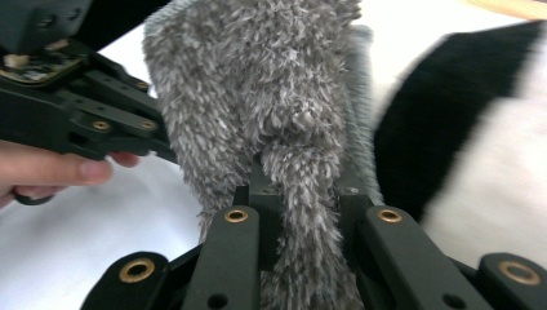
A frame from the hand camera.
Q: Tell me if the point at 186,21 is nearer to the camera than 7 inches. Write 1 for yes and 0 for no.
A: 1
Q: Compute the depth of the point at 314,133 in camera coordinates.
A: Close to 8.4 centimetres.
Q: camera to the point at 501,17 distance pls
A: About 26.3 centimetres.
